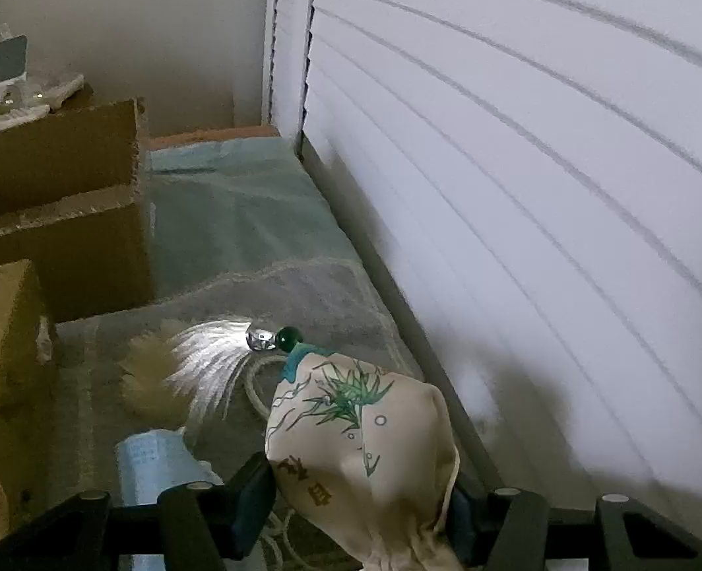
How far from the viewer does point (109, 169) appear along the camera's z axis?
11.99 inches

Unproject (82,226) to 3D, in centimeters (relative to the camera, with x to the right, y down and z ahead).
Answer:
(-11.7, -2.9, 19.3)

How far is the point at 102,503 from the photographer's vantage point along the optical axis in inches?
3.05

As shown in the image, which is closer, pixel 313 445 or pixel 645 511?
pixel 645 511

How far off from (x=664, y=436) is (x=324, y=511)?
3.64 inches

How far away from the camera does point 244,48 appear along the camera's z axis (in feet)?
2.732

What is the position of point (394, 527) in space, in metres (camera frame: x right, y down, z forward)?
(0.010, 0.054, 0.101)

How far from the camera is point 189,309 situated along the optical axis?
0.764 feet

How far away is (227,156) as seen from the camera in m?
0.374

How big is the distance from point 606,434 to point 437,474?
64 millimetres

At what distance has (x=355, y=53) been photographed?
303 mm

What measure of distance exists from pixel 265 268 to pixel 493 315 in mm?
126

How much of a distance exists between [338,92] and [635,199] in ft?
0.914

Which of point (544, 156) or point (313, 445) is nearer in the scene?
point (313, 445)

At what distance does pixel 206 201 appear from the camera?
0.314 m

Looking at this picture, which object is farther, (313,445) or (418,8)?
(418,8)

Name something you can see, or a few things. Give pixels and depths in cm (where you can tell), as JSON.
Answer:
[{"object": "white tassel", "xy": [211, 356]}, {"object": "cream drawstring pouch", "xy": [366, 429], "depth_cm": 10.8}, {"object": "slatted shutter", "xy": [637, 165], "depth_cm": 11.2}]

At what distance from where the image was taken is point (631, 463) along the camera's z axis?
4.70 inches
